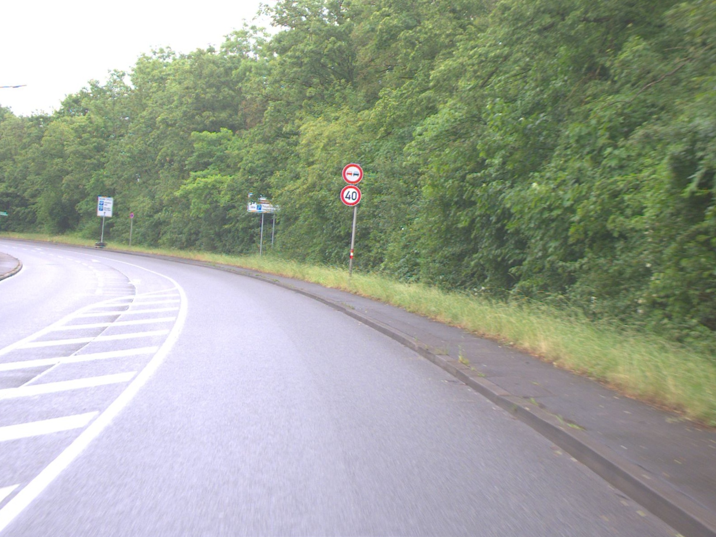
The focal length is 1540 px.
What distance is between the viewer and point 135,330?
25.5 m

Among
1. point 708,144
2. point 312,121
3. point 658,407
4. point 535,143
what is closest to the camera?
point 658,407

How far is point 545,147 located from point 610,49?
289 cm

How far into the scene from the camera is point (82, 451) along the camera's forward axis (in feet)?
36.5

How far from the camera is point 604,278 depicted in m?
23.0

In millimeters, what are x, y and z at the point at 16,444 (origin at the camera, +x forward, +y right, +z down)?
(11363, -2516, 1291)

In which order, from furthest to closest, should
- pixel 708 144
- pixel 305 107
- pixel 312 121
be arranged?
pixel 305 107 > pixel 312 121 > pixel 708 144

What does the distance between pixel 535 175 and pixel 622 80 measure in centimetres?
435

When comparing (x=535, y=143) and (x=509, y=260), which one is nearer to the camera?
(x=535, y=143)

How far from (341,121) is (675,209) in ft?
153

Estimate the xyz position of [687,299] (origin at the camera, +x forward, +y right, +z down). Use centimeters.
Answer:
(2014, 428, 40)

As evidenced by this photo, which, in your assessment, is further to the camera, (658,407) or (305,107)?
(305,107)

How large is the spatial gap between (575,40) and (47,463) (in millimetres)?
17760

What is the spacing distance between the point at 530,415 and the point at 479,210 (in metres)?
22.3

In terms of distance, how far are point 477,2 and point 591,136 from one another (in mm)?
24922

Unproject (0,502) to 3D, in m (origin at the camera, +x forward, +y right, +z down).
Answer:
(8.95, -2.08, 1.35)

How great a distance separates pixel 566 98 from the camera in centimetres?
3030

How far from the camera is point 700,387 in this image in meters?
13.5

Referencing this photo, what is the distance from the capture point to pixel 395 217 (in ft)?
159

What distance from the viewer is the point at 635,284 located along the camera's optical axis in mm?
23288

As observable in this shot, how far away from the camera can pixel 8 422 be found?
13.0 m

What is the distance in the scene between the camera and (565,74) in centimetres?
3102
